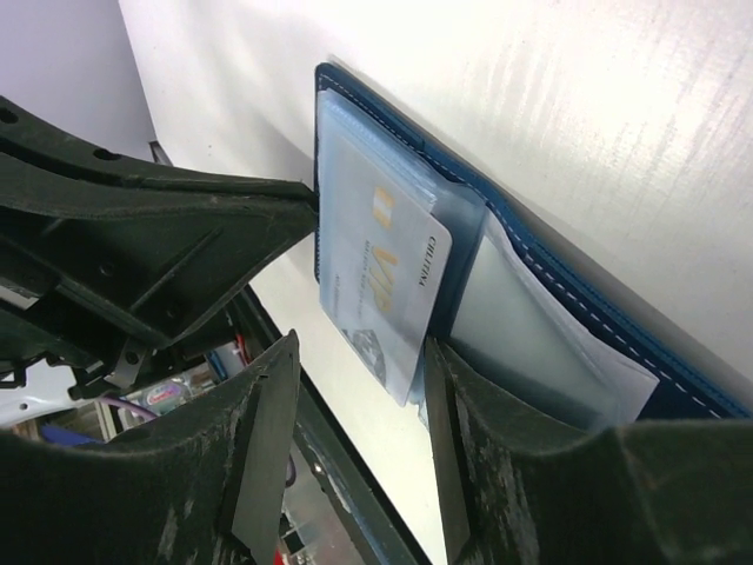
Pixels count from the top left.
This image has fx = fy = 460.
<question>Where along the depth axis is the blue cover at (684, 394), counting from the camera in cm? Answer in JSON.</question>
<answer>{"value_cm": 8.2}</answer>
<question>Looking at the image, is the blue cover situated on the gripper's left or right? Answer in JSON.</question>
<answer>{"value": "right"}</answer>
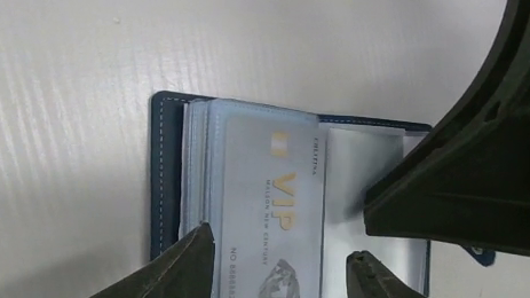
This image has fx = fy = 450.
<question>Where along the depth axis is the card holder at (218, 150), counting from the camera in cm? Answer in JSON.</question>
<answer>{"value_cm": 18.7}</answer>
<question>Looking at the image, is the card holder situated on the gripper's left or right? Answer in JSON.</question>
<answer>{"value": "left"}</answer>
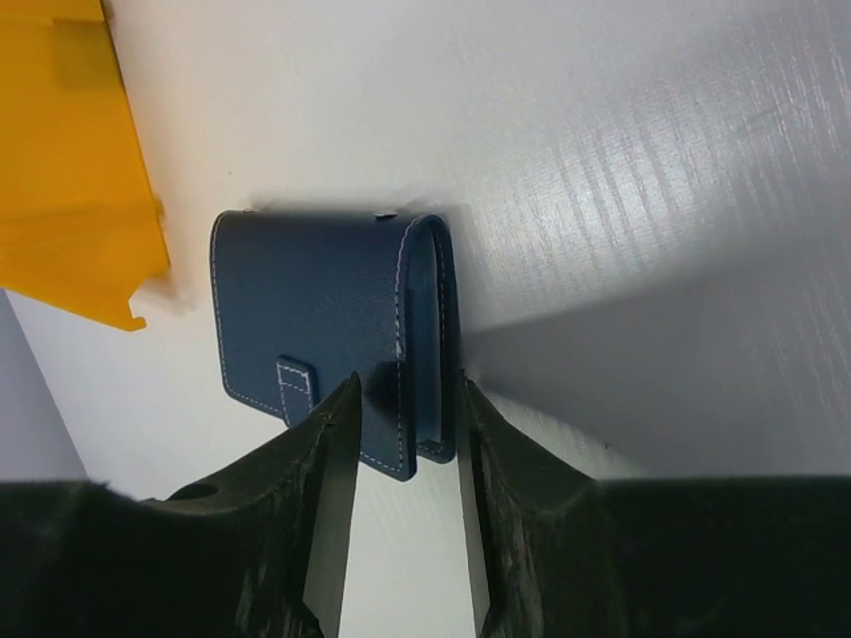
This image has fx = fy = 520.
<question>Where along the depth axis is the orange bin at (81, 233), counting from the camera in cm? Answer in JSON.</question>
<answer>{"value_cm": 23.8}</answer>
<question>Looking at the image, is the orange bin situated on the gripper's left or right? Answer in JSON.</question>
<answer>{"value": "left"}</answer>
